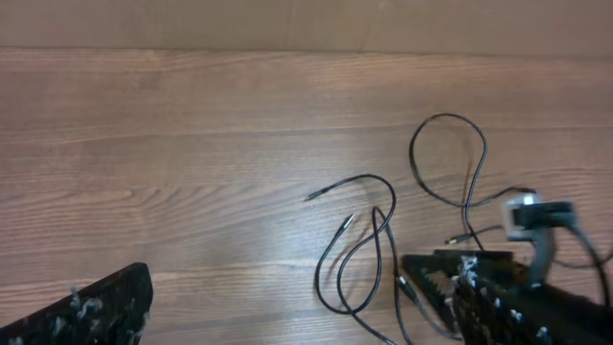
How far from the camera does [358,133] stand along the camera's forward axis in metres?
0.549

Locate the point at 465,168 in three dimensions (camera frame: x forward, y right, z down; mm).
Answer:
(557, 283, -9)

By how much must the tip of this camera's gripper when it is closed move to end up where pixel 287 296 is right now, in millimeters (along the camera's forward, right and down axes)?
(356, -28, 146)

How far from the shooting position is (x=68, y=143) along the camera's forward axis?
18.74 inches

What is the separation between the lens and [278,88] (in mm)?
555

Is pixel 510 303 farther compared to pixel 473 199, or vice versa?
pixel 473 199

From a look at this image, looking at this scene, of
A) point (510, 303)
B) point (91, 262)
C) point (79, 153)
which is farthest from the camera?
point (79, 153)

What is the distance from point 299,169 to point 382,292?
0.231 meters

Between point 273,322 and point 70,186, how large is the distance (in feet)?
1.178

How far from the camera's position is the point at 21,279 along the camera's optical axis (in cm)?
41.3

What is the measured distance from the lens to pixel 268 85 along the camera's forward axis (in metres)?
0.555

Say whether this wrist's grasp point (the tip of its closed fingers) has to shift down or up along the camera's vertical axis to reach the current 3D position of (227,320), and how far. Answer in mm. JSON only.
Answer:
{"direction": "down", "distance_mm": 172}

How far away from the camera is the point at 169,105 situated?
51.7cm

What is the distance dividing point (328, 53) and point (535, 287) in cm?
49.2

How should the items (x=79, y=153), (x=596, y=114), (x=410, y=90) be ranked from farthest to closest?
1. (x=596, y=114)
2. (x=410, y=90)
3. (x=79, y=153)

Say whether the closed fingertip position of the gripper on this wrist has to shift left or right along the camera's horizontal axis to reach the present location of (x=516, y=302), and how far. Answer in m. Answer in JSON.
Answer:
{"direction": "right", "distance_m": 0.050}

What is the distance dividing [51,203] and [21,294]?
0.402ft

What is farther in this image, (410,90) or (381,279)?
(410,90)

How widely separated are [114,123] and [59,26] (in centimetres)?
17.0

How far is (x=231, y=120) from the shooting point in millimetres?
525

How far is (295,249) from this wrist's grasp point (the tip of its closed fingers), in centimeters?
38.8

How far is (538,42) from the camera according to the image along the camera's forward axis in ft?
2.053

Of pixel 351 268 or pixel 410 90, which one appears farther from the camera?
pixel 410 90

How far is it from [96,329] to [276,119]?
482mm

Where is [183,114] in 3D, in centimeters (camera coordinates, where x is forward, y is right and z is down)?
(51.6, -20.6, -9.7)

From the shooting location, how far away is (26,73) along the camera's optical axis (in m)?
0.501

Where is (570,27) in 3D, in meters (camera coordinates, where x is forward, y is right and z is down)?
(0.591, 0.504, -0.279)
